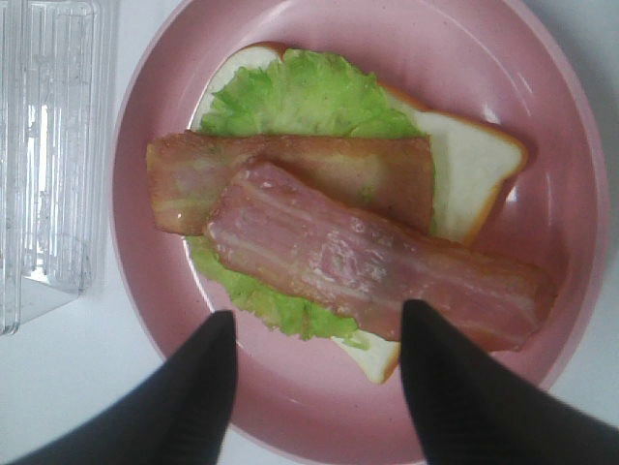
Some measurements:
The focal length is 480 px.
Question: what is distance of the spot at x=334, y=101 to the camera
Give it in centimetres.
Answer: Somewhere near 18 cm.

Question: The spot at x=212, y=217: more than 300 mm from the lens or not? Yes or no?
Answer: no

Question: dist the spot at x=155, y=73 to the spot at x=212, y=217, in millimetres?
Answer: approx 75 mm

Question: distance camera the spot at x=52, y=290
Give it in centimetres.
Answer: It's roughly 30 cm from the lens.

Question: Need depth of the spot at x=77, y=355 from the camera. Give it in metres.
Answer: Somewhere near 0.30 m.

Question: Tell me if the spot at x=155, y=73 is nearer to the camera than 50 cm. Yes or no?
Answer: yes

